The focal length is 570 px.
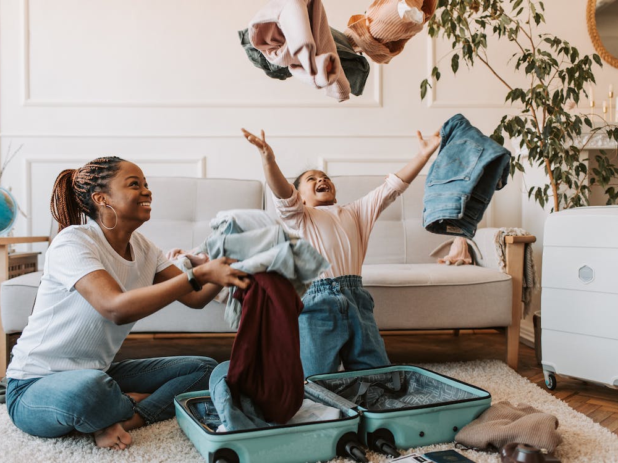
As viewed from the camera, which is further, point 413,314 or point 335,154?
point 335,154

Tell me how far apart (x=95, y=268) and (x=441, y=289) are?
141 centimetres

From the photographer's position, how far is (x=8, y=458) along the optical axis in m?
1.43

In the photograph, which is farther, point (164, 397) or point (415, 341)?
point (415, 341)

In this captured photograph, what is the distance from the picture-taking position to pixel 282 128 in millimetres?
3319

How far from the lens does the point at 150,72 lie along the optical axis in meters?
3.26

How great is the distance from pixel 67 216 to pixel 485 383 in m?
1.57

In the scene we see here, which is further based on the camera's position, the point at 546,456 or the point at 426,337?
the point at 426,337

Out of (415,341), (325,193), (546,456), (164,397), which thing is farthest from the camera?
(415,341)

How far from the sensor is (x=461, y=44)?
134 inches

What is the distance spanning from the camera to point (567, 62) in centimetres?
318

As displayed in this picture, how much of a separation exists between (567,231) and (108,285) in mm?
1618

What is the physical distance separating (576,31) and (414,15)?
2410 mm

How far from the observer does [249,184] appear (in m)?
2.92

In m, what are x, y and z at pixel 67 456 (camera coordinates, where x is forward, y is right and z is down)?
(1.45, -0.61, 0.57)

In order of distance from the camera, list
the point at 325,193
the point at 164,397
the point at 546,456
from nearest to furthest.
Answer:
the point at 546,456, the point at 164,397, the point at 325,193

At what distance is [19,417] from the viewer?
1549mm

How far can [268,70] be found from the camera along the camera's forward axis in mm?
1676

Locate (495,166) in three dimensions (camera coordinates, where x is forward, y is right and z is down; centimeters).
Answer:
(173, 56, -20)

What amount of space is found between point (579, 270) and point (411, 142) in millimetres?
1522

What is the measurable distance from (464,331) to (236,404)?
2188mm

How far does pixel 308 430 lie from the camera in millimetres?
1376

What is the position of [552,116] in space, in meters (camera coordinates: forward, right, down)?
(2.60, 1.11, -0.52)
